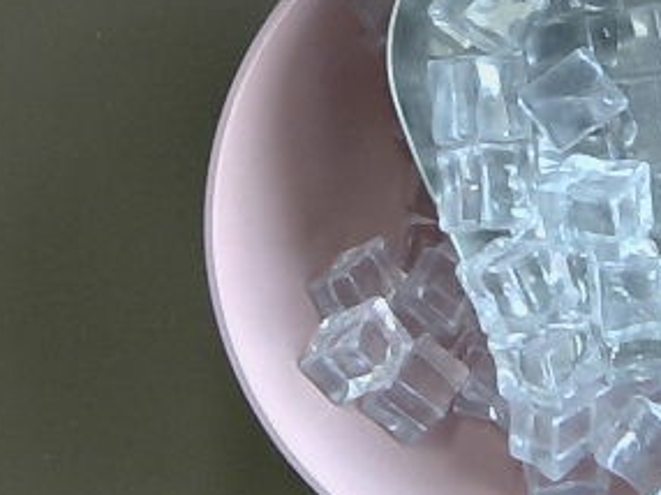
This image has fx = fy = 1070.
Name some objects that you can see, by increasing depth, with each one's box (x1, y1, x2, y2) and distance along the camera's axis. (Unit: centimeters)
clear ice cube: [520, 49, 626, 150]; 28.8 cm
clear ice cube: [437, 141, 536, 234]; 28.8 cm
clear ice cube: [508, 398, 594, 479]; 29.9 cm
clear ice cube: [300, 298, 411, 405]; 31.8 cm
clear ice cube: [358, 333, 469, 444]; 32.5 cm
clear ice cube: [391, 243, 474, 345]; 33.0 cm
clear ice cube: [307, 236, 404, 317]; 34.0 cm

